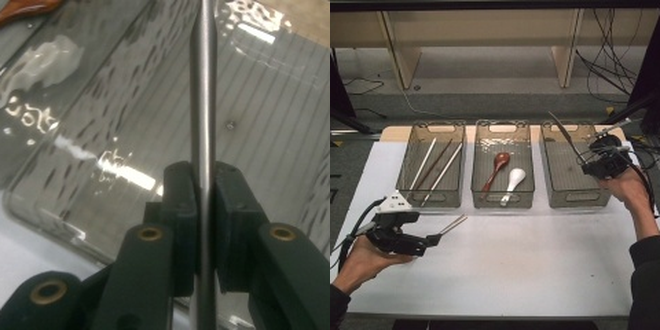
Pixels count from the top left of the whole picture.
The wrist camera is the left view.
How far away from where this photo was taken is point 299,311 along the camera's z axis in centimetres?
5.0

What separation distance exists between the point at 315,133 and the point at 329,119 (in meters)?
0.019

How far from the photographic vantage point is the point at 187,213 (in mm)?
77

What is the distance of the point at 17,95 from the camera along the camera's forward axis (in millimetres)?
177

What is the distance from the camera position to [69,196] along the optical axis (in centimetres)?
20.0

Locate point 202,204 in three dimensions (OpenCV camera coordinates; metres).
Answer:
(0.011, 0.012, 0.088)

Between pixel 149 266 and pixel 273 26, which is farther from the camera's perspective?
pixel 273 26

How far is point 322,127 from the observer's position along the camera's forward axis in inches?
9.26

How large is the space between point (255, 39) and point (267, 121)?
80 millimetres

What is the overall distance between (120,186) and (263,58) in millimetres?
162

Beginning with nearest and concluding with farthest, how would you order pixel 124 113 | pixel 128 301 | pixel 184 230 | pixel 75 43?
pixel 128 301
pixel 184 230
pixel 75 43
pixel 124 113

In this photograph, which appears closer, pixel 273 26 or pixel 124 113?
pixel 124 113

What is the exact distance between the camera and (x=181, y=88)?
24.4 cm

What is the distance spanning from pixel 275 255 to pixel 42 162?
12.4cm

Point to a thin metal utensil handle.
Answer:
(202, 82)

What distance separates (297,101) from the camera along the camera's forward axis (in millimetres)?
242

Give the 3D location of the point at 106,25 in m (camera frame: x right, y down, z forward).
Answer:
(-0.044, -0.104, 0.224)

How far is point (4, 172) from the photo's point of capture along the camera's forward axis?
20.5 centimetres
